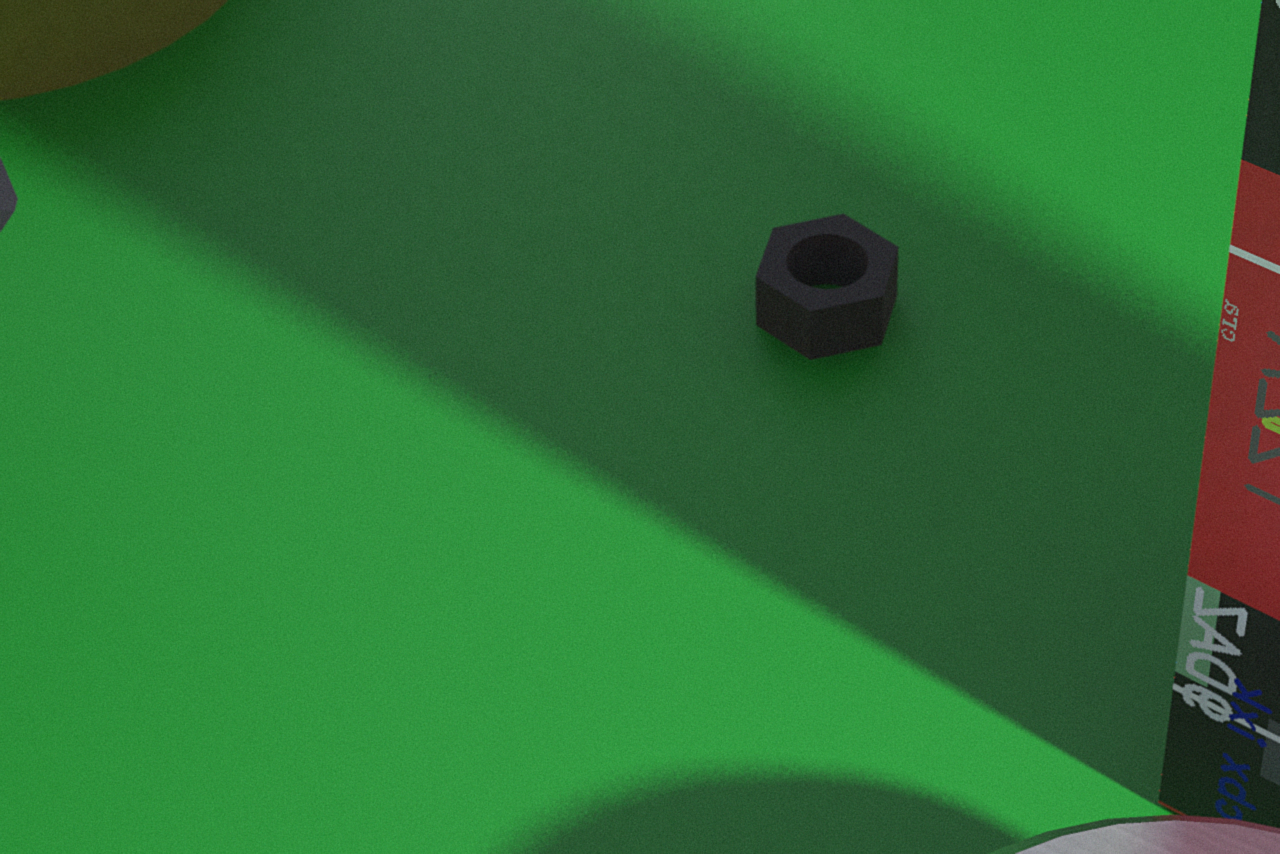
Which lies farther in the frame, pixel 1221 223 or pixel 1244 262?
pixel 1221 223

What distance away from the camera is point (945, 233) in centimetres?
49.4

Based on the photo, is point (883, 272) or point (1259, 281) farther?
point (883, 272)

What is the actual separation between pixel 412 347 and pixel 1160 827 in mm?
157

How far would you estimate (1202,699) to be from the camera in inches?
15.54

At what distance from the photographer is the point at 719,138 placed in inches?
20.15

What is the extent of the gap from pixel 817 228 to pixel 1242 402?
0.131 meters

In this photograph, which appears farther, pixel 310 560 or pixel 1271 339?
pixel 310 560

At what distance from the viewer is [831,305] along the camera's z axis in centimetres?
46.8

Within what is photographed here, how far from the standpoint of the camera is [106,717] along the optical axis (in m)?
0.430

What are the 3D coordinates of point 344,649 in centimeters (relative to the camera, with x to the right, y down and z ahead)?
(-4.0, 3.0, 43.7)

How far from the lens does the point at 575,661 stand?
0.434 metres

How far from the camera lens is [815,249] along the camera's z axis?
18.95 inches

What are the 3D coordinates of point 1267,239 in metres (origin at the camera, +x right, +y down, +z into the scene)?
(0.067, -0.020, 0.342)

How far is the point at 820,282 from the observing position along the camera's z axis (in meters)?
0.486

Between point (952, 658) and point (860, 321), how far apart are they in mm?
62
